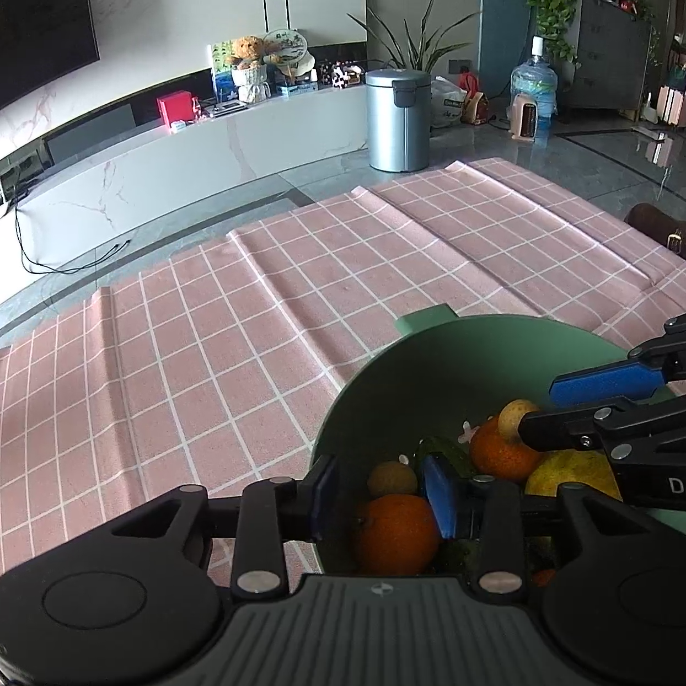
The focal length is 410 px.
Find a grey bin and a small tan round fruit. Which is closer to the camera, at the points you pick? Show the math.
Grey bin: at (398, 96), depth ≈ 122.8 cm
Small tan round fruit: at (509, 413), depth ≈ 19.5 cm
Depths: 19.5 < 122.8
Closer to the camera: small tan round fruit
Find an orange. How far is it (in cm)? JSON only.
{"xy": [398, 540], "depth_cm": 16.9}
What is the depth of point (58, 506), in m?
0.22
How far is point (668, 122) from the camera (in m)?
2.58
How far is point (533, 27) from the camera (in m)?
1.79
